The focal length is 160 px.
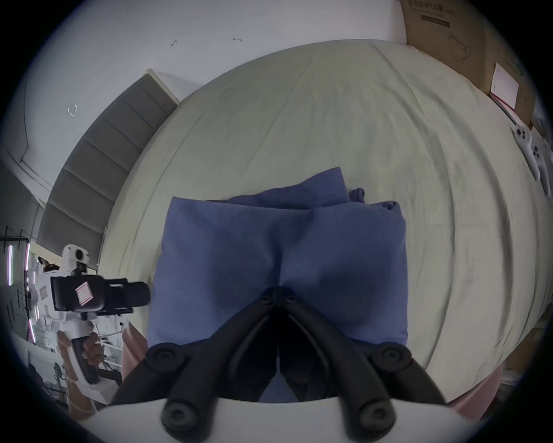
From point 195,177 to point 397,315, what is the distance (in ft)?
0.96

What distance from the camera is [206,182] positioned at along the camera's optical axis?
214 mm

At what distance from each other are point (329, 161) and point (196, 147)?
0.859 ft

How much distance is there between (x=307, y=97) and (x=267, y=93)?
10.9 centimetres

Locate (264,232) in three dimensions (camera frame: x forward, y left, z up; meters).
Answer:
(0.136, 0.010, -0.009)

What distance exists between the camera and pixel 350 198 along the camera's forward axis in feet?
0.41

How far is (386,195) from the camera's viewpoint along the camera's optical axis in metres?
0.12

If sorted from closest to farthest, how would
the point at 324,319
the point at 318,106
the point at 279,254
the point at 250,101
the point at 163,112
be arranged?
1. the point at 324,319
2. the point at 279,254
3. the point at 318,106
4. the point at 250,101
5. the point at 163,112

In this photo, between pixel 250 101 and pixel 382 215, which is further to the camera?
pixel 250 101

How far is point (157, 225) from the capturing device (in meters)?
0.23

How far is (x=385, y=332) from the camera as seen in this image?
0.08 meters

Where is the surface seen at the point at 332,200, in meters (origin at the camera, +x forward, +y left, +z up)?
(0.129, -0.046, 0.018)

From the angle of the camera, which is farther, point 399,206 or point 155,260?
point 155,260

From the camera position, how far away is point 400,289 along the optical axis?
0.09m

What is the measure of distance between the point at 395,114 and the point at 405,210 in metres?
0.14

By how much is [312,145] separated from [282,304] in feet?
0.52

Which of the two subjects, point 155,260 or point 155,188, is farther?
point 155,188

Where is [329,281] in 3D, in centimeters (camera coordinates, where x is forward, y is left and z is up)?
(10.4, -3.6, -4.1)

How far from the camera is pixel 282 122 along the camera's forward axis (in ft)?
0.68

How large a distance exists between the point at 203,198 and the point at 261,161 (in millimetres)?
90

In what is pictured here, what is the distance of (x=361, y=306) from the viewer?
0.09 metres

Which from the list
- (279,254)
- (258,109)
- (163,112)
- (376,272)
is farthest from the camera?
(163,112)

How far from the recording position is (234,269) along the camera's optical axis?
0.14 metres
